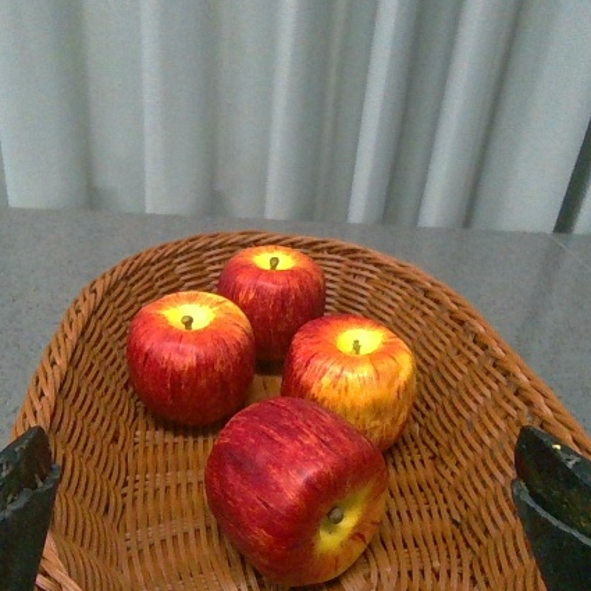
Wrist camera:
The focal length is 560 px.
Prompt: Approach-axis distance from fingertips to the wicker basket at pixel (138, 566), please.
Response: 72mm

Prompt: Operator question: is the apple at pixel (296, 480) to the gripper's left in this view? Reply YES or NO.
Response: NO

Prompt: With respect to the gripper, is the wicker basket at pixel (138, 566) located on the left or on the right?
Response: left

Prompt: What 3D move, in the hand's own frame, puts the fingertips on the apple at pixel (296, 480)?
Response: right by 17mm, down by 79mm, forward by 64mm

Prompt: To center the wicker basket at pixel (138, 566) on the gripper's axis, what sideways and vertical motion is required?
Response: left by 45mm, down by 138mm

